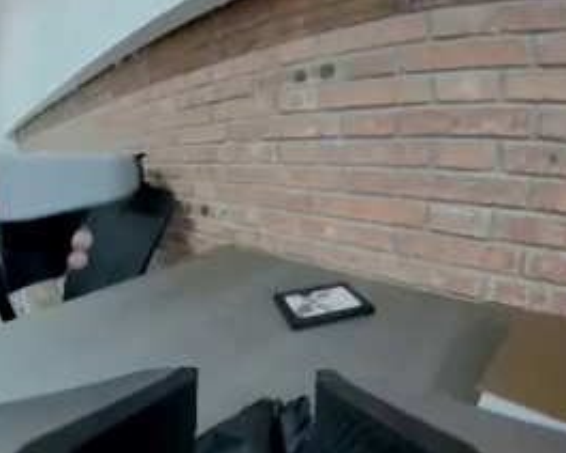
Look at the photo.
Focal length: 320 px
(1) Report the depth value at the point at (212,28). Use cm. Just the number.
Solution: 80.6
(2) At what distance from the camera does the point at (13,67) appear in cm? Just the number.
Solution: 197.1
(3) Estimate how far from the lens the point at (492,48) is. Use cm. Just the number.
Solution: 44.1
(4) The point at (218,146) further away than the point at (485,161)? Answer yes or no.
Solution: yes
